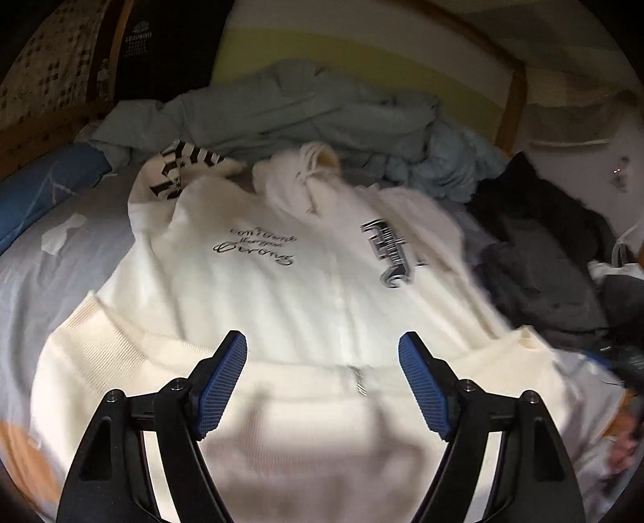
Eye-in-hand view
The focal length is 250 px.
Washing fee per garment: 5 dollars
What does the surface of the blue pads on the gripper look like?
The blue pads are covered in fine ridges.
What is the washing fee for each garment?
The washing fee is 5 dollars per garment.
How far does the camera sit from point (155, 365)?
168 mm
what depth is point (410, 319) at
294 mm
Work out how far point (260, 403) is from the camera's viewpoint.
181 mm
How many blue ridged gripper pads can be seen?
Two
Quick one: depth of the cream zip-up hoodie at (281, 290)?
296 mm
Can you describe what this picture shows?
A two-fingered gripper is held over a cream hoodie spread out on a bed, with rumpled bedding and dark clothes around it.
